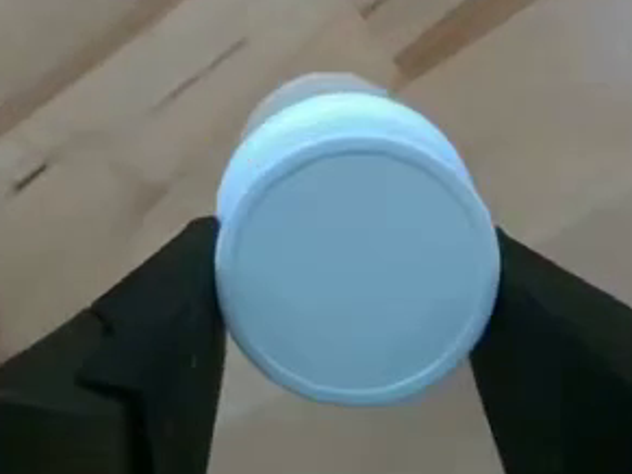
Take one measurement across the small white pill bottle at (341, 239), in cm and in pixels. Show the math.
Real size ≈ 3.4 cm
Edge pixels: (218, 239), (496, 239)
Apparent size = 496 − 218 = 278 px
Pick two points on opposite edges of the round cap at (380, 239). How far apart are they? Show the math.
Real size ≈ 3.4 cm
Edge pixels: (218, 239), (496, 239)
Apparent size = 496 − 218 = 278 px
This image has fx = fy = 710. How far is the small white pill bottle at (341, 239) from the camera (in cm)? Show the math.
Depth = focal length × real size / apparent size = 710 × 3.4 / 278 = 8.7 cm
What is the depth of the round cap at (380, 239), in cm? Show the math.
Depth = focal length × real size / apparent size = 710 × 3.4 / 278 = 8.7 cm
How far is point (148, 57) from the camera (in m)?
0.16
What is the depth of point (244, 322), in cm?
8.9
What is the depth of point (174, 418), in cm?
7.3
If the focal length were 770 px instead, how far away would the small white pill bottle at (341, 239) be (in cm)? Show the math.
Depth = focal length × real size / apparent size = 770 × 3.4 / 278 = 9.4 cm
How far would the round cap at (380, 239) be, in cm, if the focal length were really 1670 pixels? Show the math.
Depth = focal length × real size / apparent size = 1670 × 3.4 / 278 = 20.4 cm
